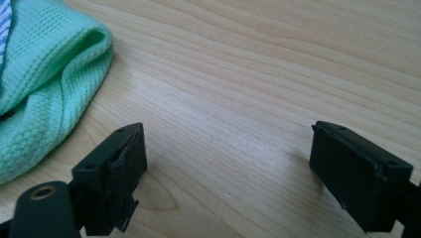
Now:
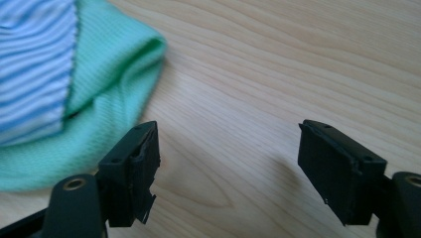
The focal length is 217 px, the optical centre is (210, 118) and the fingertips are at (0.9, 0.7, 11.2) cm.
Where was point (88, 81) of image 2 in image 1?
[18, 77]
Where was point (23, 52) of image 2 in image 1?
out of view
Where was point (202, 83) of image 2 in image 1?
[153, 78]
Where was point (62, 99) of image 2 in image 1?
out of view
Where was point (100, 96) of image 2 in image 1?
[35, 94]
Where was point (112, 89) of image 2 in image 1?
[51, 87]
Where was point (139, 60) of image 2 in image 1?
[81, 55]
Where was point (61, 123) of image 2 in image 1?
out of view
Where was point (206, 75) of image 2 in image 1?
[158, 70]
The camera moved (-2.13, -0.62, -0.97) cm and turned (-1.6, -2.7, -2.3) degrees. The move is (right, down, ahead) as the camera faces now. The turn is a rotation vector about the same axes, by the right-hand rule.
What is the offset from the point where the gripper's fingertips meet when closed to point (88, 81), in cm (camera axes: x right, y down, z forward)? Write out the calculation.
Same point in image 1: (18, 77)
Lens distortion: small
Corrected for the turn = (18, 77) rotated by (1.6, 2.7, 2.3) degrees = (36, 65)
Parallax in x = 36 - 88 = -52 px
Pixels from centre = 36 - 210 = -174 px
Depth = (focal length * move right - pixels from centre * move ahead) / parallax = (217 * (-2.13) - (-174) * (-0.97)) / (-52) = (-462.21 - 168.78) / (-52) = -630.99 / (-52) = 12.1 cm
Right of the camera = (x - centre x) * depth / focal length = (88 - 210) * 12.1 / 217 = -6.8 cm
Down from the camera = (y - centre y) * depth / focal length = (81 - 118) * 12.1 / 217 = -2.1 cm
From the fingertips = (right, down, depth) - fingertips = (-6.8, -2.1, 12.1) - (0.9, 0.7, 11.2) = (-7.7, -2.8, 0.9) cm
Would the fingertips close on that exact spot? no
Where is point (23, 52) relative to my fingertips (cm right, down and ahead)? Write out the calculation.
Same point in image 1: out of view, so can't triangulate
Depth by eye ~ 13.2 cm
Right of the camera ~ -11.5 cm
Down from the camera ~ -4.1 cm
From the fingertips = (right, down, depth) - fingertips = (-11.5, -4.1, 13.2) - (0.9, 0.7, 11.2) = (-12.4, -4.8, 2.0) cm
Would the fingertips close on that exact spot? no
